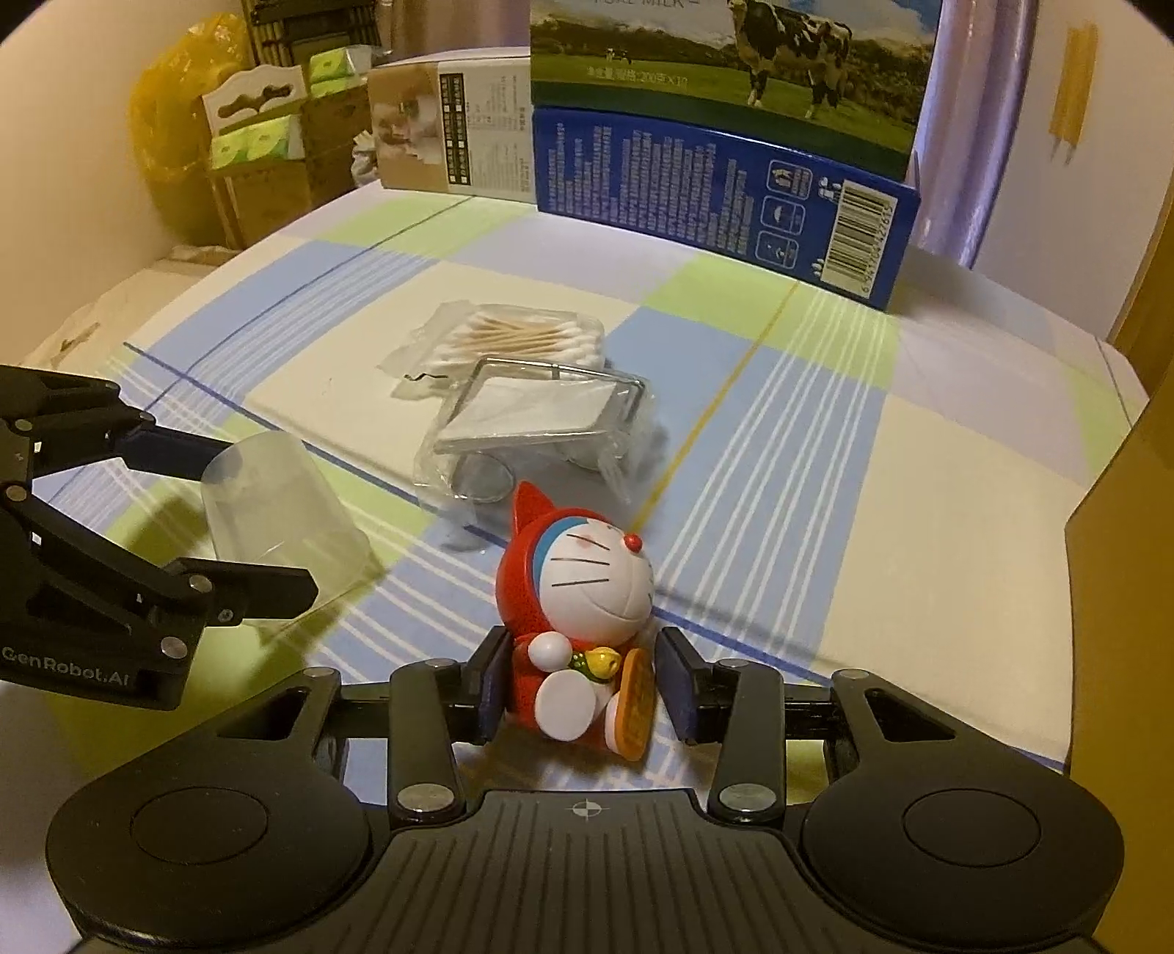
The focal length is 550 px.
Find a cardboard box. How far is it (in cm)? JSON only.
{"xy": [825, 223], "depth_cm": 29.4}
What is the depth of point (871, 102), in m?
0.226
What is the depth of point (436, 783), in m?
0.060
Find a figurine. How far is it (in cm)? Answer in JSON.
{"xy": [572, 577], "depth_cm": 12.6}
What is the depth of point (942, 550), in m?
0.192
